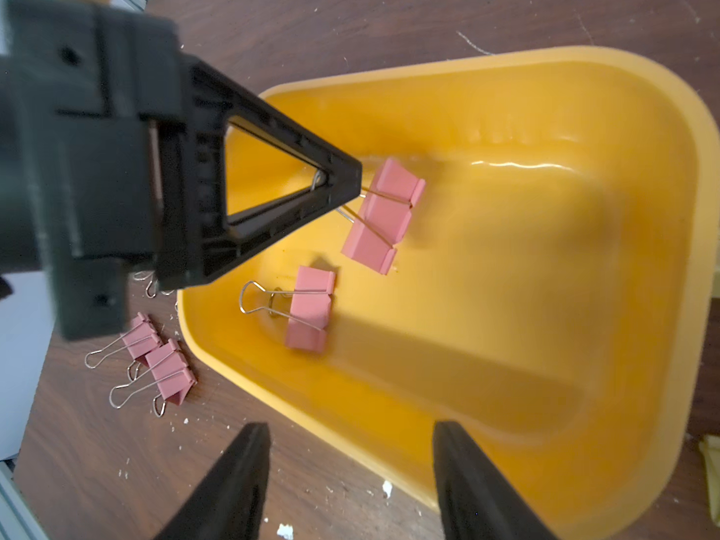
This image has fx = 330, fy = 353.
From the end effector fingertips to the held pink clip it is 11.1 cm.
Along the tool axis, the storage box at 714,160 sits beyond the tool tip by 3.8 cm.
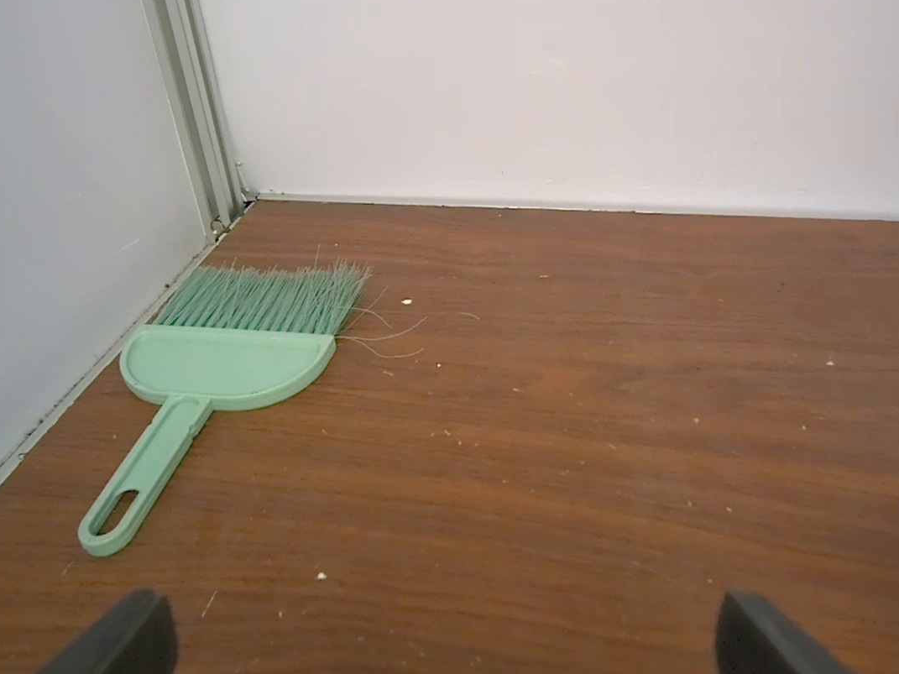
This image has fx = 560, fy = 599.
From the end effector fingertips to the mint-green brush at 232,363 it is 25.2 cm.
